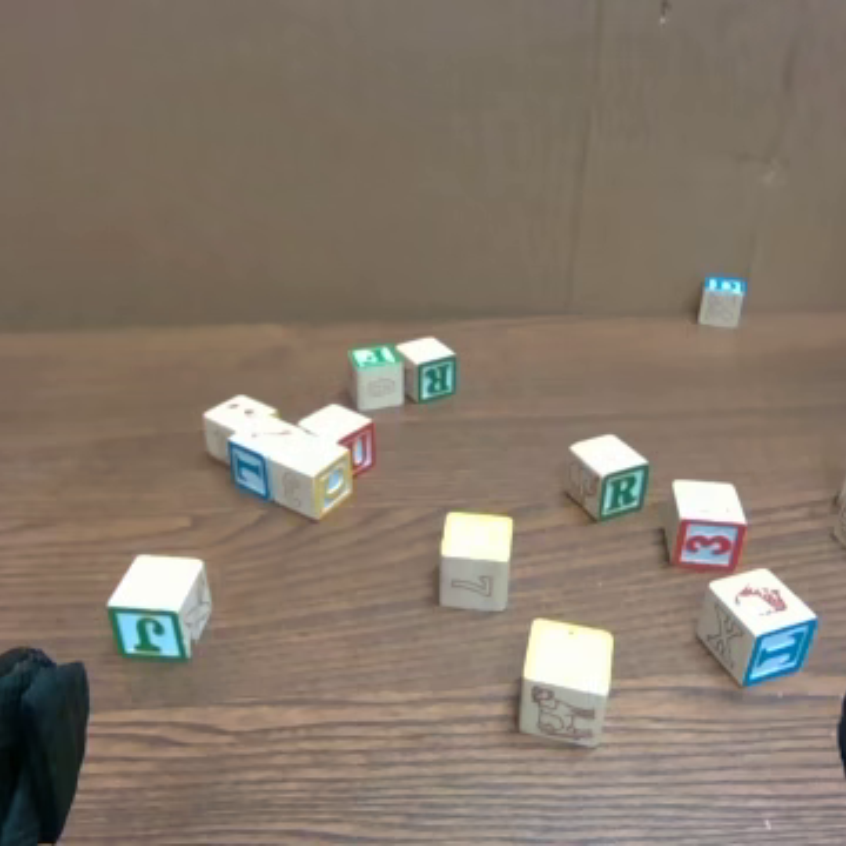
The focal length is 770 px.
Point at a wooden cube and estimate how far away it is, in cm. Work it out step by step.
Location: (163, 598)
Opposite edges: (109, 607), (210, 607)
Size in pixels = 210 - 109 = 101 px
Real size ~ 4.0 cm
Depth = focal length * real size / size in pixels = 770 * 4.0 / 101 = 30.5 cm
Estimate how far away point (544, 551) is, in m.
0.373
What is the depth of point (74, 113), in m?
0.555
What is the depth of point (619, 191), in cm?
58.8
